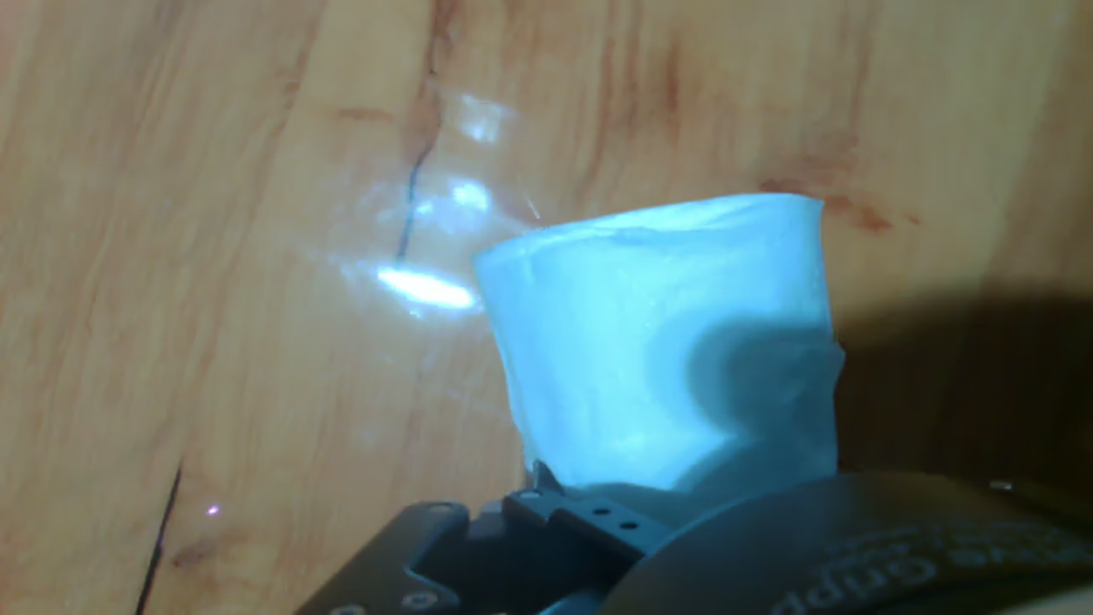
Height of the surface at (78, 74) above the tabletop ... 0 mm
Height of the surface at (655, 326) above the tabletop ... 96 mm
